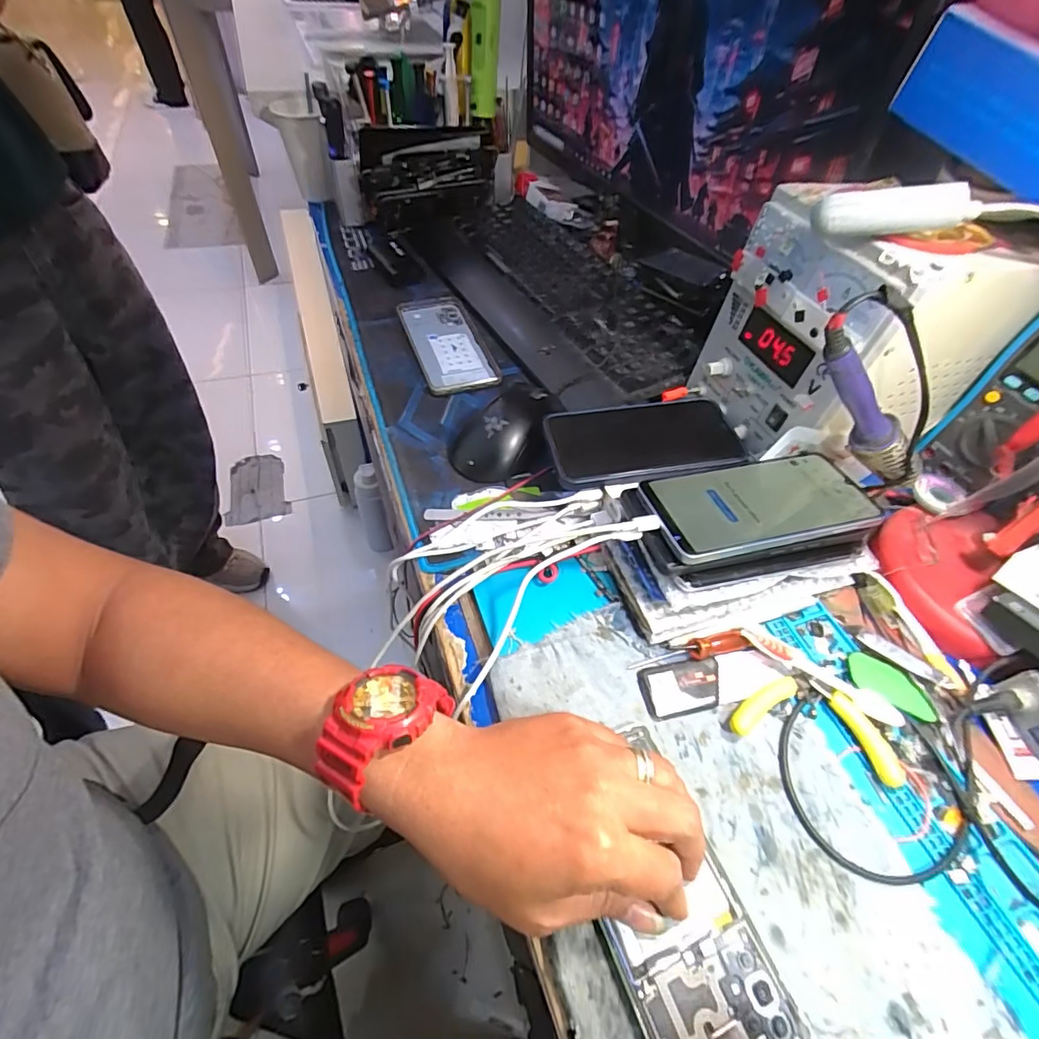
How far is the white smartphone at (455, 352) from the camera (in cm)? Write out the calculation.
Edge pixels: (430, 300), (468, 390)
Physical size across the line of sight ≈ 11.0 cm
Size in the image = √((468 − 430)² + (390 − 300)²) = 98 px
Focal length ≈ 510 px
Depth = focal length × physical size / size in the image = 510 × 11.0 / 98 = 57.2 cm
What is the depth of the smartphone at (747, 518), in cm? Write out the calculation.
Edge pixels: (663, 532), (869, 495)
Physical size across the line of sight ≈ 15.1 cm
Size in the image = √((869 − 663)² + (532 − 495)²) = 209 px
Depth = focal length × physical size / size in the image = 510 × 15.1 / 209 = 36.8 cm
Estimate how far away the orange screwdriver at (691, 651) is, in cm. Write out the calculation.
Edge pixels: (629, 667), (749, 640)
Physical size across the line of sight ≈ 8.4 cm
Size in the image = √((749 − 629)² + (667 − 640)²) = 123 px
Depth = focal length × physical size / size in the image = 510 × 8.4 / 123 = 34.8 cm
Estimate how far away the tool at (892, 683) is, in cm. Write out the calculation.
Edge pixels: (846, 660), (937, 713)
Physical size across the line of sight ≈ 7.0 cm
Size in the image = √((937 − 846)² + (713 − 660)²) = 105 px
Depth = focal length × physical size / size in the image = 510 × 7.0 / 105 = 34.0 cm
